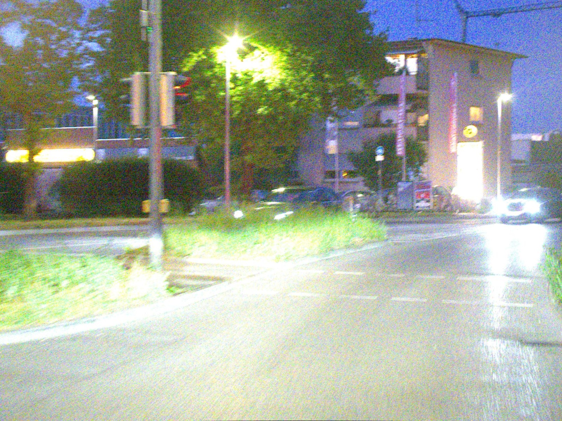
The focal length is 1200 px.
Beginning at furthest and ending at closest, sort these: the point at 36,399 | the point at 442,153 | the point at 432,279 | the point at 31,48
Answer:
the point at 442,153 > the point at 31,48 > the point at 432,279 > the point at 36,399

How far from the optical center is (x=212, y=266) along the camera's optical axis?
739 inches

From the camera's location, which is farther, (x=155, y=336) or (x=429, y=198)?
(x=429, y=198)

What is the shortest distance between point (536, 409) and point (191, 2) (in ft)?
113

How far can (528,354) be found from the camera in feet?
35.8

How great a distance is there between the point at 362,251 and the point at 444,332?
12.2 meters

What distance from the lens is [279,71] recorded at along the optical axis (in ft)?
133

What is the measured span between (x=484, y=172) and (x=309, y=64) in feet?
79.4

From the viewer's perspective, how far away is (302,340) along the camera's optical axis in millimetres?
11419

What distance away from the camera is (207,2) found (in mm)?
41415

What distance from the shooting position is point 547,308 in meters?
14.9

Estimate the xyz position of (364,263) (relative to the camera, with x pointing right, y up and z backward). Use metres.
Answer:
(1.47, -0.94, -21.32)

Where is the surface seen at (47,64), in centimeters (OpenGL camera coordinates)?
(-662, 411, -3417)

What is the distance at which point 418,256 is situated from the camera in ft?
78.1

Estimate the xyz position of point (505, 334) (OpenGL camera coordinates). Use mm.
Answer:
(2335, -1283, -12509)

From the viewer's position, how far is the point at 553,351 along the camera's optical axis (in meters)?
11.2

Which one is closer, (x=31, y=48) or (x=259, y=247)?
(x=259, y=247)

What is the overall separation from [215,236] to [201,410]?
45.7 feet

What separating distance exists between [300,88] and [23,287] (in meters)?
30.1

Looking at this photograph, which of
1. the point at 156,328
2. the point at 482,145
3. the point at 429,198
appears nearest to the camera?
the point at 156,328

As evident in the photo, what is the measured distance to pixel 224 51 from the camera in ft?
134

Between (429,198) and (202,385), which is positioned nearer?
(202,385)

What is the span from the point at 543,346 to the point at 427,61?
192 feet
